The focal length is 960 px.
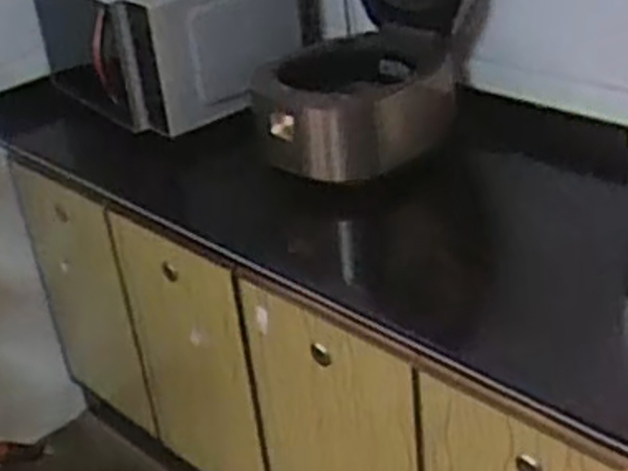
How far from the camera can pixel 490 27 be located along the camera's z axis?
5.031 feet

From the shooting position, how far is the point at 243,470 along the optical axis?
5.719 ft

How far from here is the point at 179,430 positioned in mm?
1802

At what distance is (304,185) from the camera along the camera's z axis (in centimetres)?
143.7

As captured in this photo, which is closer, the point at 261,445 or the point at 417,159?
the point at 417,159

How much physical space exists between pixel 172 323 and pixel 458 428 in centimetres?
61.6

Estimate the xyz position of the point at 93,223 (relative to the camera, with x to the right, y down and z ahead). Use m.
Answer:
(-0.411, -0.022, 1.783)

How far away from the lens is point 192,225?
1459mm

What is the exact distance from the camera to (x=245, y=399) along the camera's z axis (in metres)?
1.67

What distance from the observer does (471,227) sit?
1.59 m

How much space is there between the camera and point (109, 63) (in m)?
1.84

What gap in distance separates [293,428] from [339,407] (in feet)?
0.46

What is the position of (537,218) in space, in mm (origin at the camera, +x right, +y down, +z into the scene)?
(374, -28, 1603)

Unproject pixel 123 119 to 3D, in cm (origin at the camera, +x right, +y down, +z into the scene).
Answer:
(-37.6, -22.8, 188.4)

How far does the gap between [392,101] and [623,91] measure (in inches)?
20.08

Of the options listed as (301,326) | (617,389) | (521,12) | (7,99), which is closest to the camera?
(301,326)

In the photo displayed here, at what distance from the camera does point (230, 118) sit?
1.67m

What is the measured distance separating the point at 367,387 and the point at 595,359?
489mm

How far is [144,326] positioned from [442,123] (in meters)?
0.66

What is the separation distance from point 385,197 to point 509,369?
41.1cm

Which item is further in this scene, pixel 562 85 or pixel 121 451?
pixel 121 451

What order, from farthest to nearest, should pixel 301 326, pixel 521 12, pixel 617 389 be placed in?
pixel 617 389
pixel 521 12
pixel 301 326
